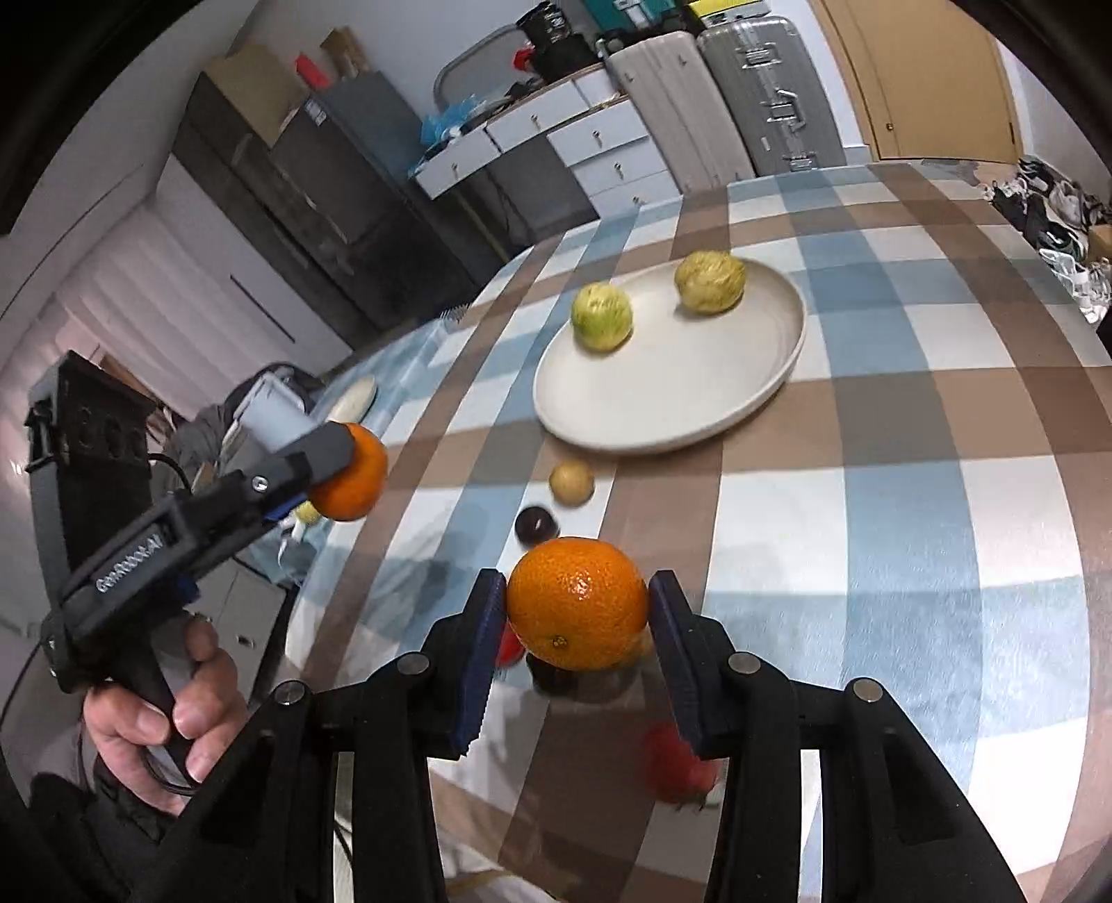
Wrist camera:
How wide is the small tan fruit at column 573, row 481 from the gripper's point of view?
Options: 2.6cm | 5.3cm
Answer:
2.6cm
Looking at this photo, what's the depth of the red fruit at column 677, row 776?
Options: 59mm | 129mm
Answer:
129mm
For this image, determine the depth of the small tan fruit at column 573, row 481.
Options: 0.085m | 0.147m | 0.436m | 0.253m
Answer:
0.253m
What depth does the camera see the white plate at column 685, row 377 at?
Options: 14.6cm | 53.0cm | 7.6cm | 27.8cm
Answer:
27.8cm
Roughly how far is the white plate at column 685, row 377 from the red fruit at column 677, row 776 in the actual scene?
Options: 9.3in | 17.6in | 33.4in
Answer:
9.3in
